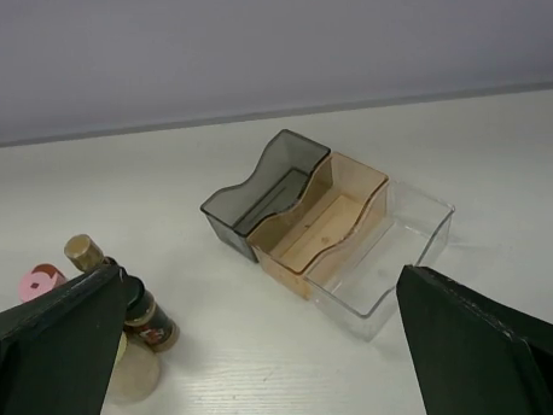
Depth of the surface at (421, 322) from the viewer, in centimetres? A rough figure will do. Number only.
13
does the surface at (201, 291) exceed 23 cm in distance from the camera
yes
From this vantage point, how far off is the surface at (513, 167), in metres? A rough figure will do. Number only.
0.59
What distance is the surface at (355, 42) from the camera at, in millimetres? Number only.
666
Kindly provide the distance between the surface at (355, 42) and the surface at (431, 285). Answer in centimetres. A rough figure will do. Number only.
60
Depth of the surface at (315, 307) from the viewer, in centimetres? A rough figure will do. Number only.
52
